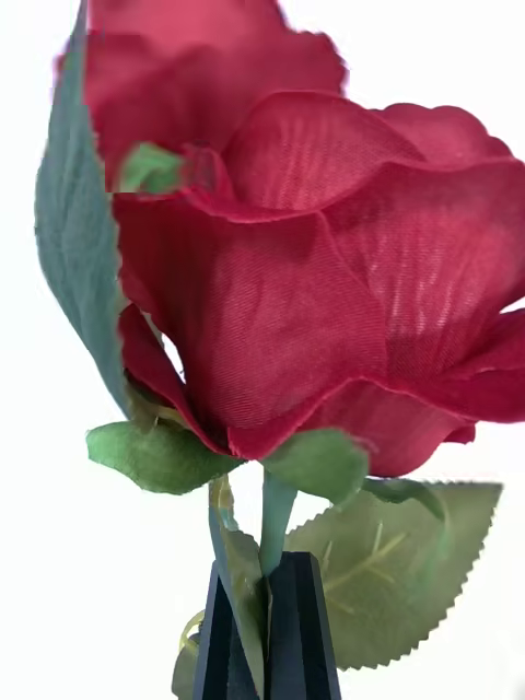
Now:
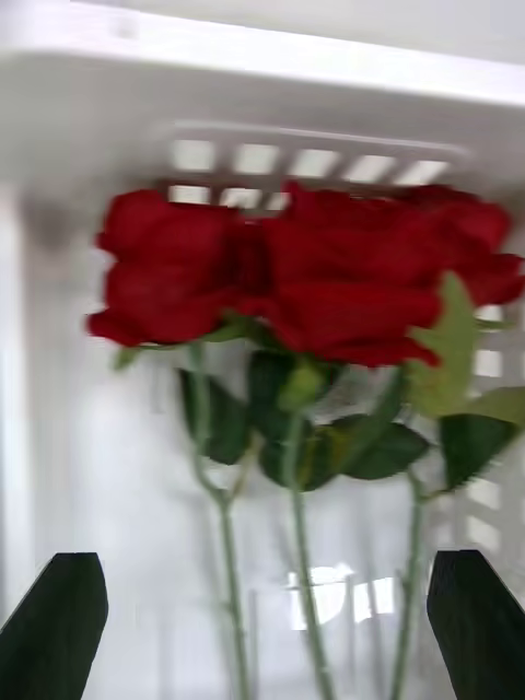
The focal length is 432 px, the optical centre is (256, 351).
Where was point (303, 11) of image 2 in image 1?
out of view
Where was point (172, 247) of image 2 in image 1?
out of view
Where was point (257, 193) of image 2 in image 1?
out of view
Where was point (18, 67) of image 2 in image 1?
out of view
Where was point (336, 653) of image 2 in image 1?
out of view
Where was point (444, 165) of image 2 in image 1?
out of view
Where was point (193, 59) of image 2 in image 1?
out of view
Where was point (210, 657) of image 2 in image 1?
out of view
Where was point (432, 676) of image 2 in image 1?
out of view
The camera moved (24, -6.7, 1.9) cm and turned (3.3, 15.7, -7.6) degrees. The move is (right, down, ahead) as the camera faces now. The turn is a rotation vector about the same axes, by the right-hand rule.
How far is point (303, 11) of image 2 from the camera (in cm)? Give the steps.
Match in image 1: out of view, so can't triangulate
Estimated depth ≈ 24.9 cm
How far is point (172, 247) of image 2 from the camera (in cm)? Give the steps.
Match in image 1: out of view, so can't triangulate
Estimated depth ≈ 17.0 cm
